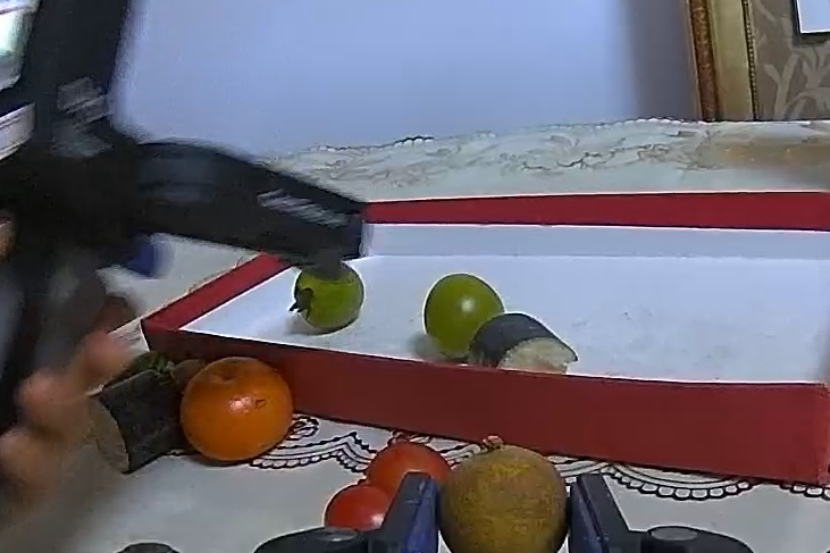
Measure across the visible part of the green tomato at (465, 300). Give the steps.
Actual span ≈ 3.3 cm
Edge pixels: (433, 339), (483, 280)
Apparent span = √((483 − 433)² + (339 − 280)²) = 77 px
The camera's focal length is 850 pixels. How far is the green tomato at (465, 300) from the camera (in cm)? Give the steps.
Distance = focal length × actual span / apparent span = 850 × 3.3 / 77 = 36.4 cm
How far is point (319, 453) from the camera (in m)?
0.319
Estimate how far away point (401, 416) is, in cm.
31.8
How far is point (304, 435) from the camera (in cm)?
33.3
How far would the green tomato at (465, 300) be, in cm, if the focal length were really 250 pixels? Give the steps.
Distance = focal length × actual span / apparent span = 250 × 3.3 / 77 = 10.7 cm
